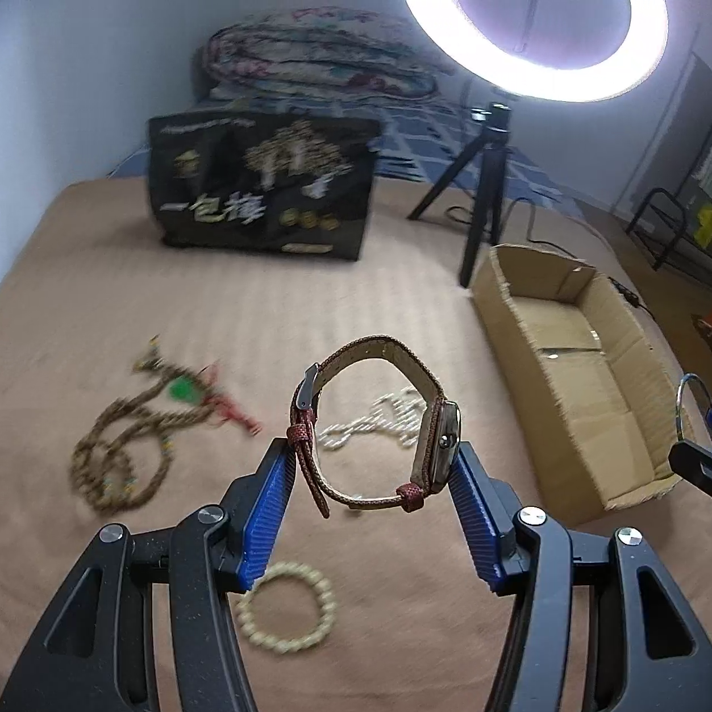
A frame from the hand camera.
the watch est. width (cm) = 5.3
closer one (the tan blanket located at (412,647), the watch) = watch
